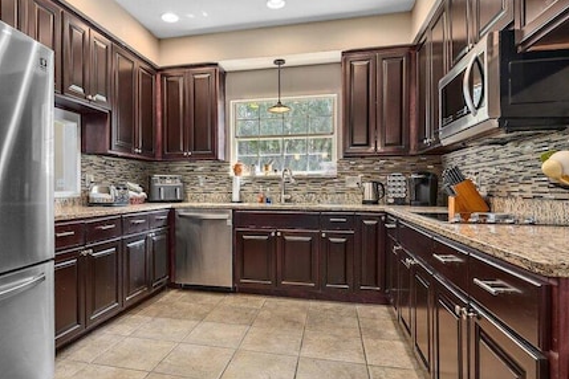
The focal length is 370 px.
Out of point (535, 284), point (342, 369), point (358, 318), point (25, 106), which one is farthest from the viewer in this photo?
point (358, 318)

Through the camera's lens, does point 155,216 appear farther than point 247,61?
No

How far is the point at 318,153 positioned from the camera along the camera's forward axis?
4494mm

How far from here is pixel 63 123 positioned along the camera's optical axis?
3.14m

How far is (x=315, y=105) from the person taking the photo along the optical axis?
179 inches

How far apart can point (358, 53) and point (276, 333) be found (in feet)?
9.45

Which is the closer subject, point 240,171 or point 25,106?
point 25,106

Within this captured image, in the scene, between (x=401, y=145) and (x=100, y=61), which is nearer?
(x=100, y=61)

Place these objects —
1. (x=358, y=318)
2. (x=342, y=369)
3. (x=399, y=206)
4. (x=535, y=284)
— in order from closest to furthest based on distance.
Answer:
(x=535, y=284), (x=342, y=369), (x=358, y=318), (x=399, y=206)

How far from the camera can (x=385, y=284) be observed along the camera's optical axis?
3554 mm

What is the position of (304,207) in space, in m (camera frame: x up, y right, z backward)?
(-0.18, 0.17, -3.63)

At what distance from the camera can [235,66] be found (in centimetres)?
446

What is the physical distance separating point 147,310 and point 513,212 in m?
2.88

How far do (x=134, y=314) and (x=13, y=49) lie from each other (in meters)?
2.28

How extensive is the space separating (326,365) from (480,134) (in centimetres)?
165

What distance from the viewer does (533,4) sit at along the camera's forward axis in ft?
5.64

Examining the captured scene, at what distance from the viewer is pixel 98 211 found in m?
2.71

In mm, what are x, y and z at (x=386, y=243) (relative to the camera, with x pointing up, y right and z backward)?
(-497, 915, -3532)

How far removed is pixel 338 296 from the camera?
3629 mm

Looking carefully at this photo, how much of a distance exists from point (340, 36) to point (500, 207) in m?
2.44

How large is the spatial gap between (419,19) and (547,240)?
2.87 meters

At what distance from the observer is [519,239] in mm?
1427

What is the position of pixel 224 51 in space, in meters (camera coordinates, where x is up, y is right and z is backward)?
(1.58, -0.70, -4.25)
